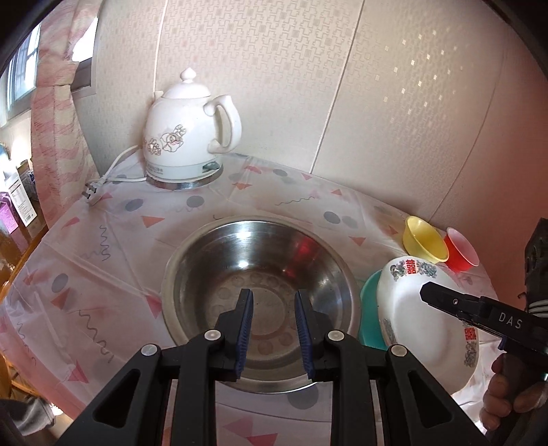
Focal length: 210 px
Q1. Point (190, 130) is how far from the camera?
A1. Point (190, 130) sits about 25.8 cm away.

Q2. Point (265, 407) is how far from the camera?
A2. Point (265, 407) sits about 13.7 cm away.

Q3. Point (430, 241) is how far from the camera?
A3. Point (430, 241) sits about 34.5 cm away.

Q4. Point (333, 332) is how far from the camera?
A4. Point (333, 332) sits about 7.7 cm away.

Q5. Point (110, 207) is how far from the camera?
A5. Point (110, 207) sits about 25.3 cm away.

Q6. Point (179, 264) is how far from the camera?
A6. Point (179, 264) sits about 16.7 cm away.

